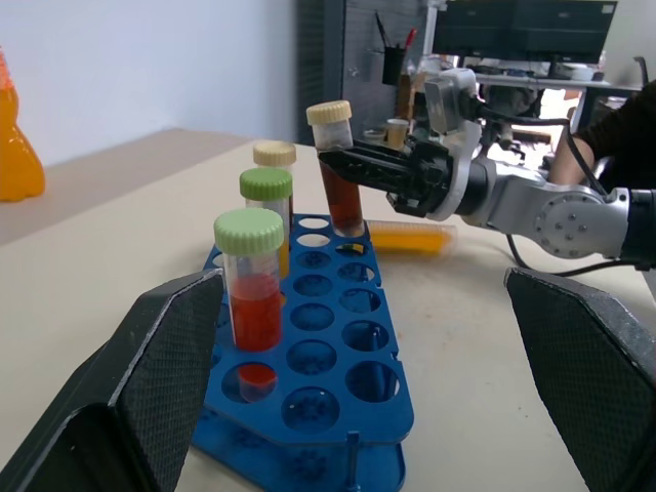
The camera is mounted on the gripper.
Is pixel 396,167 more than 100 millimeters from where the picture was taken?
yes
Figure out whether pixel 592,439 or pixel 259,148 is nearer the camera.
pixel 592,439
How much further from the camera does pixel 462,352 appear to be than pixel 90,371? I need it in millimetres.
approximately 230 millimeters
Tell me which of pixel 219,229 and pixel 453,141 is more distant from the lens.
pixel 453,141
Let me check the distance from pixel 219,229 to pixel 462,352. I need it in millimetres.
approximately 198 millimeters
